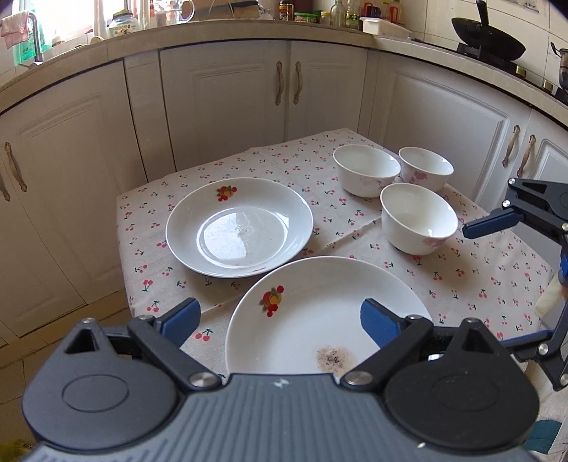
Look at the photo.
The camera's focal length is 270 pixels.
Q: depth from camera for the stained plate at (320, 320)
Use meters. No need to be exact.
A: Roughly 0.25 m.
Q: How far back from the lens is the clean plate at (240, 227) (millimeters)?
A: Roughly 346 mm.
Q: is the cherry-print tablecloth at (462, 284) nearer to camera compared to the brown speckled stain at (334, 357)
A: No.
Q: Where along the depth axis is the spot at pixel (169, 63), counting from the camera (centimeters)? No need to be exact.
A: Roughly 49 cm.
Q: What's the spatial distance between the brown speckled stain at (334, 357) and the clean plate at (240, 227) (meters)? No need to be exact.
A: Roughly 0.20 m.
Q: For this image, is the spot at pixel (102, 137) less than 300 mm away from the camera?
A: No.
